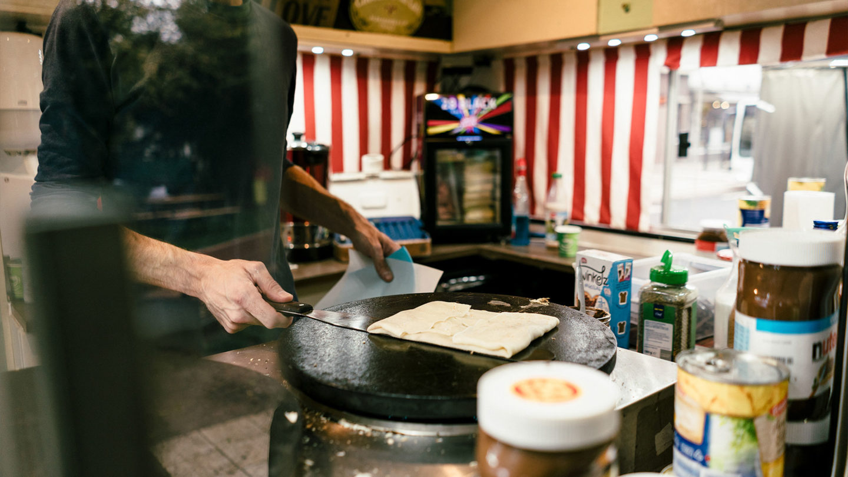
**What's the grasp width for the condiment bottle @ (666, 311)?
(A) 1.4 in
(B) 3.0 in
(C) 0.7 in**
B

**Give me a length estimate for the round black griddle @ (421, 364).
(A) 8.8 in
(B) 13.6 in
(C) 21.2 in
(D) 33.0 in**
B

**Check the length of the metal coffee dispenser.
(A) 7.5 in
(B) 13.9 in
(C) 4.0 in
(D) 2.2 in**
B

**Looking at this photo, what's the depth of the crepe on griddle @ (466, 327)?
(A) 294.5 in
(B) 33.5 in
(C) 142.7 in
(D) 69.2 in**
B

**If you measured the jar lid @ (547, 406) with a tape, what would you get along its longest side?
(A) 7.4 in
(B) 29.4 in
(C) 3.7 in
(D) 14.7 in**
C

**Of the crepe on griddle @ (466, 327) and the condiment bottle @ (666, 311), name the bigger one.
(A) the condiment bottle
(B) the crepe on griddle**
B

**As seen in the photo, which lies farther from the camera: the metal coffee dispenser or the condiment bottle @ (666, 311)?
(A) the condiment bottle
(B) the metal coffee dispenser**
B

